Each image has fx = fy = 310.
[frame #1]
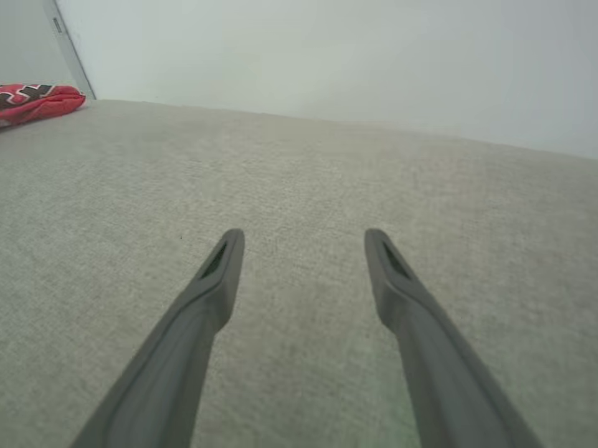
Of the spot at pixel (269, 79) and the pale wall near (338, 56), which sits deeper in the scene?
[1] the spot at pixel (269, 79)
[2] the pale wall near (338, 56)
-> [1]
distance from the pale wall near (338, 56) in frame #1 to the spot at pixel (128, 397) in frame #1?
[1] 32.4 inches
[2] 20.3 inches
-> [2]
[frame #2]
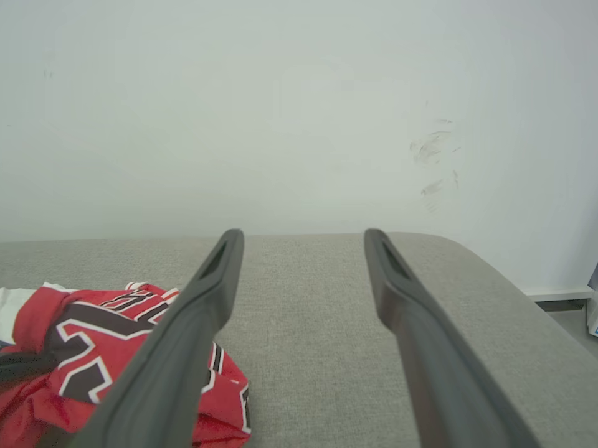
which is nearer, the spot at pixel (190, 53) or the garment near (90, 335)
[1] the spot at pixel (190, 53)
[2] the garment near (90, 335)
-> [2]
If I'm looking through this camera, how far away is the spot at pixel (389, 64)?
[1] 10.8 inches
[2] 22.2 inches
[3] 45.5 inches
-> [2]
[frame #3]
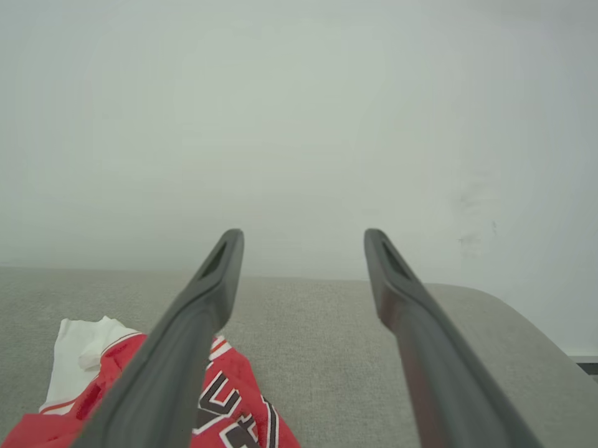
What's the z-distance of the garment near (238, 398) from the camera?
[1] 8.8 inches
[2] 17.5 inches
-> [1]
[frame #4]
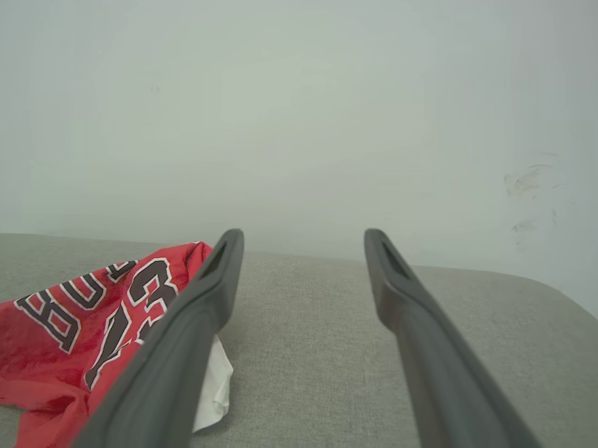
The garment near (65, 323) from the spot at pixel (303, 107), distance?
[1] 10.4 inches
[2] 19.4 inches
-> [2]
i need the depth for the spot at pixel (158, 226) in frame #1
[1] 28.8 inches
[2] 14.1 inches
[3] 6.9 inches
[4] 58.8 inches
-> [3]
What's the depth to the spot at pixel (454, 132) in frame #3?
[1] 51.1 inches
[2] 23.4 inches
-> [2]
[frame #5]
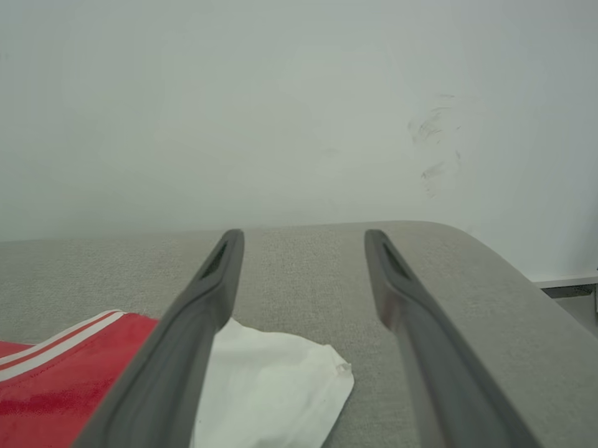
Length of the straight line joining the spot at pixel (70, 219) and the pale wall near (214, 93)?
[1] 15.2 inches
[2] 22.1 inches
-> [1]
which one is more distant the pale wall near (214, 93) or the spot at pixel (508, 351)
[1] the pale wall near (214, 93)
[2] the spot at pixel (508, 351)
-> [1]
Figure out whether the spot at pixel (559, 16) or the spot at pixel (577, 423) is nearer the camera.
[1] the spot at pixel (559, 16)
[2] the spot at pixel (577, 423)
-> [2]
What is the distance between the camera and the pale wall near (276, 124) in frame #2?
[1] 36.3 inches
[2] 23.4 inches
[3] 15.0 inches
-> [2]
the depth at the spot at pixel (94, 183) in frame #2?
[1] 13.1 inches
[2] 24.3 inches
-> [2]
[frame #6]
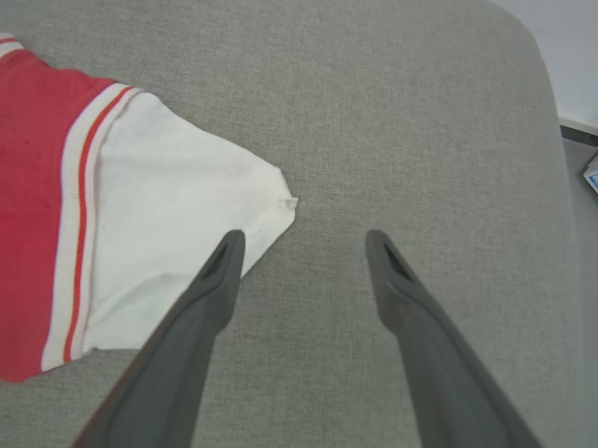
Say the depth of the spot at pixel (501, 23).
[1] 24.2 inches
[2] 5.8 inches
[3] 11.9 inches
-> [3]
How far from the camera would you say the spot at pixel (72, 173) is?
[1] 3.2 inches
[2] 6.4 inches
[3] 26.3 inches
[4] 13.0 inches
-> [2]
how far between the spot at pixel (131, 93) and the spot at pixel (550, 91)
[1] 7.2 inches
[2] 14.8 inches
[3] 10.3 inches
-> [2]
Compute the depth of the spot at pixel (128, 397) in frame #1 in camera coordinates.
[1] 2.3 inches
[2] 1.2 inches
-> [1]
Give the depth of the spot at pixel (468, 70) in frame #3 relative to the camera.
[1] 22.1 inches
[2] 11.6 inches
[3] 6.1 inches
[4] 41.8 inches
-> [1]
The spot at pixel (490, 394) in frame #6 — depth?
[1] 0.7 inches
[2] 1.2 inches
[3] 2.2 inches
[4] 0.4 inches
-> [3]
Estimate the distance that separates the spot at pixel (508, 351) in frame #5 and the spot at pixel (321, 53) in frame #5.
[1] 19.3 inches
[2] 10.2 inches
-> [1]
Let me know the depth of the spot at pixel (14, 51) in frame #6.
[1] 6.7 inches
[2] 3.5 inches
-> [1]
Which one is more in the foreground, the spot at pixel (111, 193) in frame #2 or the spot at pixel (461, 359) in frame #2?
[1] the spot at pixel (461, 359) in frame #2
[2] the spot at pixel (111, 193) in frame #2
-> [1]
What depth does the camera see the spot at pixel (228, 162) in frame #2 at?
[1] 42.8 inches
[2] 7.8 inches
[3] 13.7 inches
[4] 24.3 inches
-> [4]
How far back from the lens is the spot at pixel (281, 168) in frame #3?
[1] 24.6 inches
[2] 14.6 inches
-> [1]
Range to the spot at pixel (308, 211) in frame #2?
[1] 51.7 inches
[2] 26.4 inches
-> [2]
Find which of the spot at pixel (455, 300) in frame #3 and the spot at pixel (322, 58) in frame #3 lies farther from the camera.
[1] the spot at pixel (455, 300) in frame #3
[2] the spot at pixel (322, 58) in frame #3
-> [2]
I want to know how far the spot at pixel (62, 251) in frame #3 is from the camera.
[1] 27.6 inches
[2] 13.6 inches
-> [1]
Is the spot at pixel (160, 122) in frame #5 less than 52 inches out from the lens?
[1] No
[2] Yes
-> [2]
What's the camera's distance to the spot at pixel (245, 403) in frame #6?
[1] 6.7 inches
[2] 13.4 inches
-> [1]
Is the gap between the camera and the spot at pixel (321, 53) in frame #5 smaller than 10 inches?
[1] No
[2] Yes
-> [1]
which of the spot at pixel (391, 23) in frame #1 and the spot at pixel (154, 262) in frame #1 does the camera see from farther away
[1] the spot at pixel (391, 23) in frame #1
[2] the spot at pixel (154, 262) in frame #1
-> [1]
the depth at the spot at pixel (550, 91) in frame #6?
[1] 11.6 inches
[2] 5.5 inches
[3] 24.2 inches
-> [1]
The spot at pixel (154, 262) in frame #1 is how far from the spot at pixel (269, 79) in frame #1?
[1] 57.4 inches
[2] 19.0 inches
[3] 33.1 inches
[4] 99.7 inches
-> [2]
